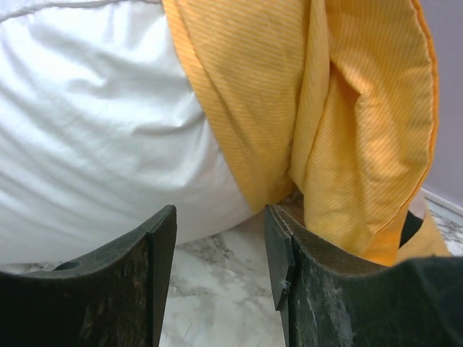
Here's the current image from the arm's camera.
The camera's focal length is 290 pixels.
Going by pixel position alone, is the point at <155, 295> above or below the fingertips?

below

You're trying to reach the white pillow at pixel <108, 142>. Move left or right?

left

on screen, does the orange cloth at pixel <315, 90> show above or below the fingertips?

above

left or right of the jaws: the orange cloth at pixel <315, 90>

right

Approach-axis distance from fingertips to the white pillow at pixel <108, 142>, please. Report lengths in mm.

approximately 46 mm

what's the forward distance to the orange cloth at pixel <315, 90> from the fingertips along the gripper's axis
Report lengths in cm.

approximately 7.8 cm

